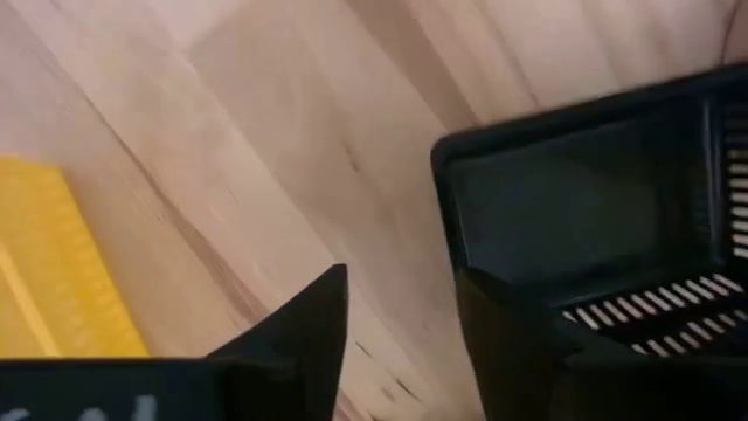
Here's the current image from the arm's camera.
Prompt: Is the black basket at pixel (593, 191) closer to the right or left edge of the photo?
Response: right

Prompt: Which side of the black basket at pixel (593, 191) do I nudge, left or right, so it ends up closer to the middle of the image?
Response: right

